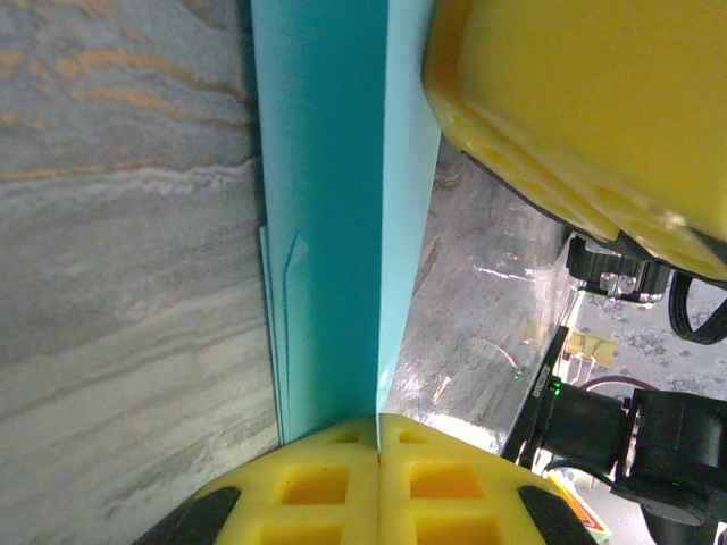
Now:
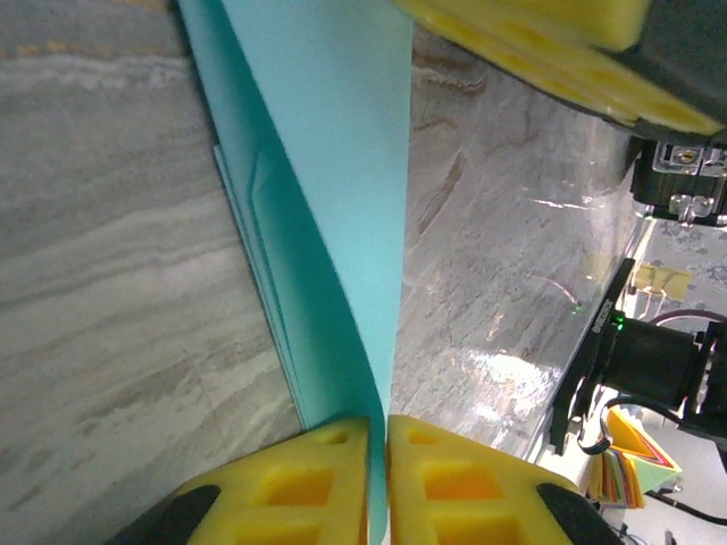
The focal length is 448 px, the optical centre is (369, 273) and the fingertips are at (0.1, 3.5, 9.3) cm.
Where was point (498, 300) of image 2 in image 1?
[458, 369]
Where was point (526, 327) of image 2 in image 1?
[479, 394]
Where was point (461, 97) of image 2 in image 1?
[442, 190]
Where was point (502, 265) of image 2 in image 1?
[464, 336]
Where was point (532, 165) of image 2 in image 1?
[491, 246]
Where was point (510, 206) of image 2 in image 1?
[473, 283]
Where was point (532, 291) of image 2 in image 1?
[486, 359]
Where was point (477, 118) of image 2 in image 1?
[453, 208]
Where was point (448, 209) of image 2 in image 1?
[425, 288]
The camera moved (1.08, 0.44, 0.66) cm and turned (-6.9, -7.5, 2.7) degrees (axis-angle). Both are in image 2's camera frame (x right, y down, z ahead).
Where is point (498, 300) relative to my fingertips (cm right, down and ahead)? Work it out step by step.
Match in image 1: (458, 369)
Lens distortion: small
Corrected for the turn = (458, 369) rotated by (6.9, 7.5, -2.7) degrees = (522, 310)
Shift in x = 522 - 498 = 24 px
Pixels from centre = 522 - 369 = 153 px
Depth = (focal length * move right - pixels from centre * move ahead) / shift = (448 * 1.08 - 153 * 0.66) / 24 = (483.84 - 100.98) / 24 = 382.86 / 24 = 16.0 cm
Right of the camera = (x - centre x) * depth / focal length = (498 - 369) * 16.0 / 448 = 4.6 cm
Down from the camera = (y - centre y) * depth / focal length = (300 - 273) * 16.0 / 448 = 1.0 cm
Offset = (right, down, depth) - fingertips = (4.6, 1.0, 16.0) - (0.1, 3.5, 9.3) = (4.5, -2.5, 6.7) cm
Between the fingers? no
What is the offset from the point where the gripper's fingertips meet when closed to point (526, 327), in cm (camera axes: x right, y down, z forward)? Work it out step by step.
Match in image 1: (479, 394)
Lens distortion: small
Corrected for the turn = (479, 394) rotated by (6.9, 7.5, -2.7) degrees = (545, 335)
Shift in x = 545 - 526 = 19 px
Pixels from centre = 545 - 369 = 176 px
Depth = (focal length * move right - pixels from centre * move ahead) / shift = (448 * 1.08 - 176 * 0.66) / 19 = (483.84 - 116.16) / 19 = 367.68 / 19 = 19.4 cm
Right of the camera = (x - centre x) * depth / focal length = (526 - 369) * 19.4 / 448 = 6.8 cm
Down from the camera = (y - centre y) * depth / focal length = (327 - 273) * 19.4 / 448 = 2.3 cm
Offset = (right, down, depth) - fingertips = (6.8, 2.3, 19.4) - (0.1, 3.5, 9.3) = (6.7, -1.2, 10.1) cm
Between the fingers? no
